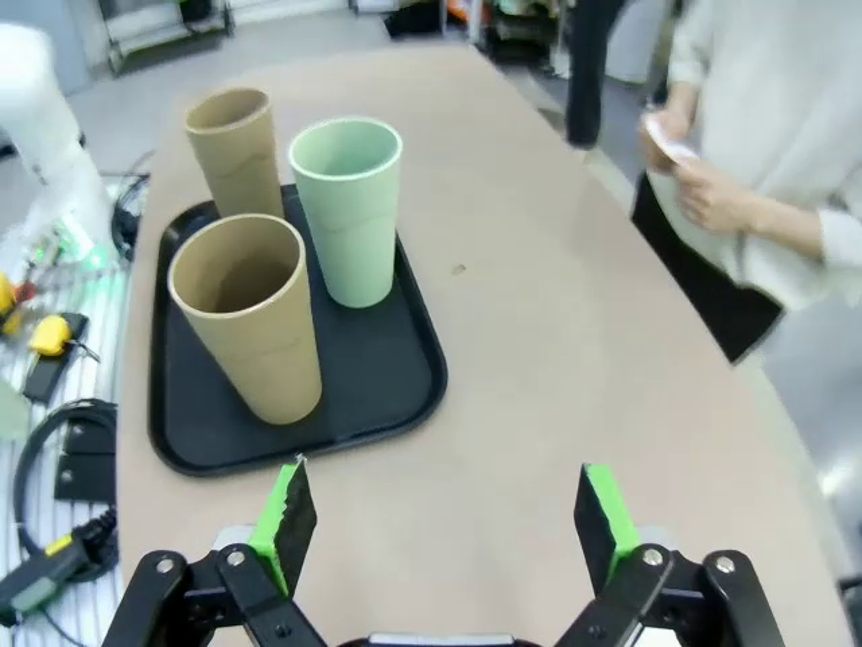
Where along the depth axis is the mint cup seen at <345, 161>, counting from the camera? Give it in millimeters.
396 millimeters
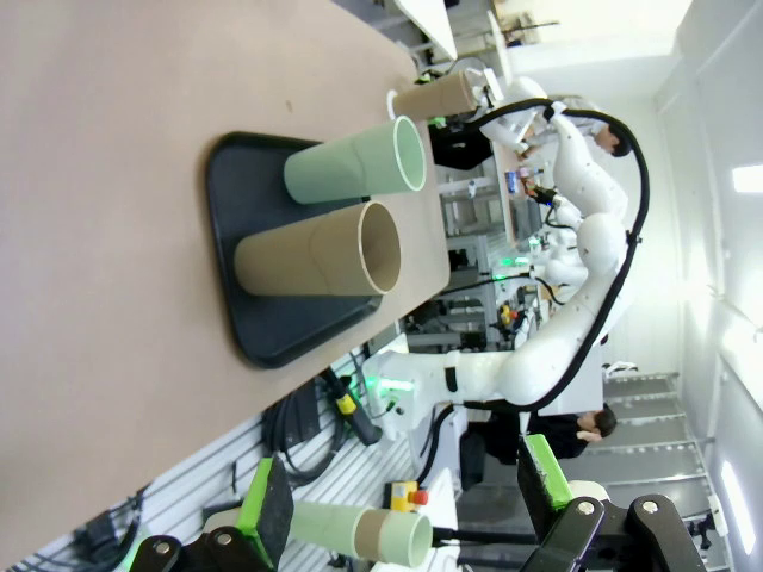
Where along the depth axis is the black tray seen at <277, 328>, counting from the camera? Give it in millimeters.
494 millimeters
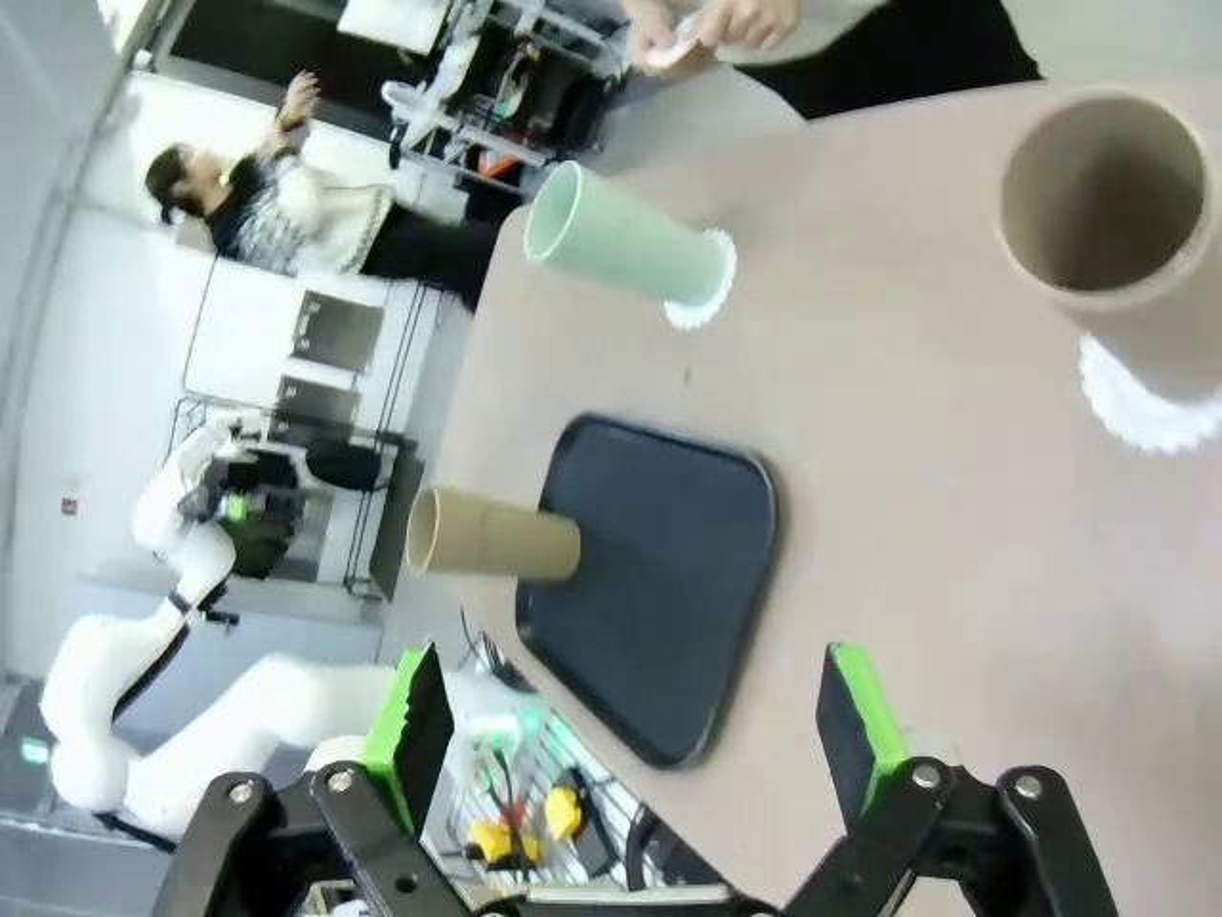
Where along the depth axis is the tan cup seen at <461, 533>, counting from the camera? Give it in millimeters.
602 millimeters
